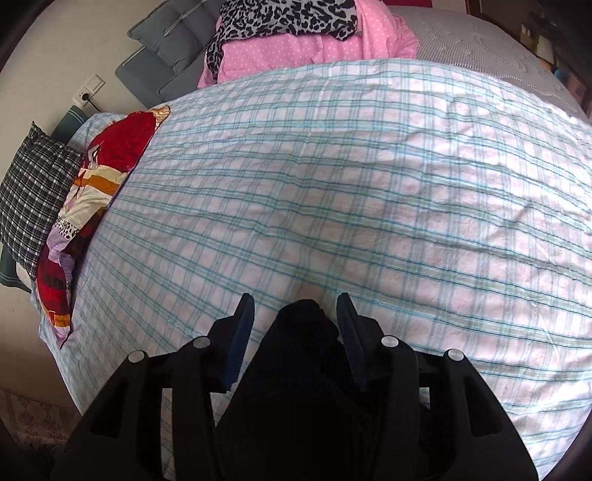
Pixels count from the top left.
(1) Need depth of the spot at (316, 54) from the camera.
Solution: Approximately 52.8 centimeters.
(2) How far away from the viewer does the spot at (299, 324) sit?
Solution: Around 16.9 centimeters.
(3) Depth to the spot at (342, 364), please.
Solution: Looks like 15.0 centimeters.
(4) depth of the spot at (463, 285)
Solution: 15.0 centimeters from the camera.
(5) the spot at (177, 165) further from lens than the spot at (147, 256)
(Y/N)
Solution: Y
(6) From the camera, how far is the spot at (182, 250)?
Solution: Looks like 27.2 centimeters.
